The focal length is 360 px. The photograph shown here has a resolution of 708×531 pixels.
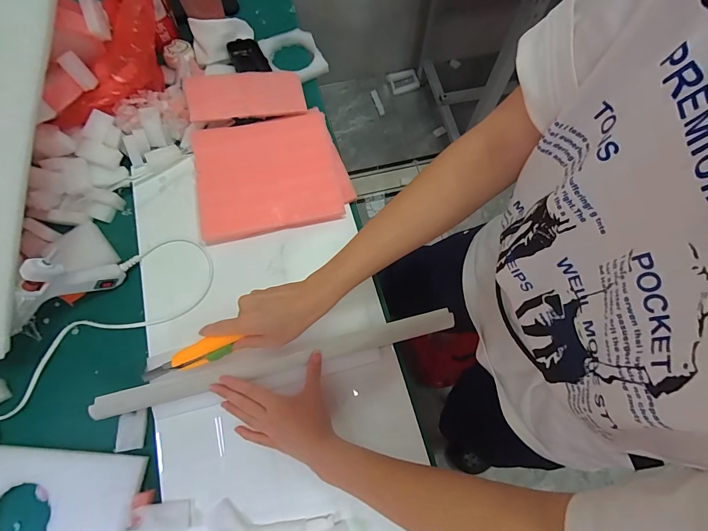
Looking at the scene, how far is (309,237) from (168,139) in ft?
0.886

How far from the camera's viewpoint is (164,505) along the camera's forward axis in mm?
382

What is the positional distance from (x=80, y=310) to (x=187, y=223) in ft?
0.562

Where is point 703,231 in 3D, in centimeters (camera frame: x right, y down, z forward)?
(17.3, -1.7, 17.7)

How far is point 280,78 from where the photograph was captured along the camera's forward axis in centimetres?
56.2

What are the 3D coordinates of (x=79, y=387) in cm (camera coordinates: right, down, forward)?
(-33.8, 15.1, 43.8)

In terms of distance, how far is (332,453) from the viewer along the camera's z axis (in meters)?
0.338

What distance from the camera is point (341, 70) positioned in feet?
4.655

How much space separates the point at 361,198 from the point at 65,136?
3.191 ft

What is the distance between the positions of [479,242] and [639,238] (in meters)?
0.270

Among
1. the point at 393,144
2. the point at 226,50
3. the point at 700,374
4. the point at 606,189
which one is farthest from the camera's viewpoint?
the point at 393,144

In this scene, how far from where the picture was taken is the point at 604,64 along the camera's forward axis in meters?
0.205

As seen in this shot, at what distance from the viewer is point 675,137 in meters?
0.183

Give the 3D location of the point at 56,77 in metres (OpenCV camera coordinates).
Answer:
(-0.399, -0.253, 0.479)

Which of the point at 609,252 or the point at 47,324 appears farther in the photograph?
the point at 47,324

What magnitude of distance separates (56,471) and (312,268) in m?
0.367

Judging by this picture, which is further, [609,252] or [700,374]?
[609,252]

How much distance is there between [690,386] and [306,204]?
0.423 metres

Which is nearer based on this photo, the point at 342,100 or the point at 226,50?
the point at 226,50

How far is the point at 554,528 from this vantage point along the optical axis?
223 mm

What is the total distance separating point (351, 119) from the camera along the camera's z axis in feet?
4.862

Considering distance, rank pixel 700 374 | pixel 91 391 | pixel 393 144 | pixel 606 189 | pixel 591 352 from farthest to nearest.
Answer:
pixel 393 144, pixel 91 391, pixel 591 352, pixel 606 189, pixel 700 374

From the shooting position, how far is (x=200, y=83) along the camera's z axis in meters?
0.530
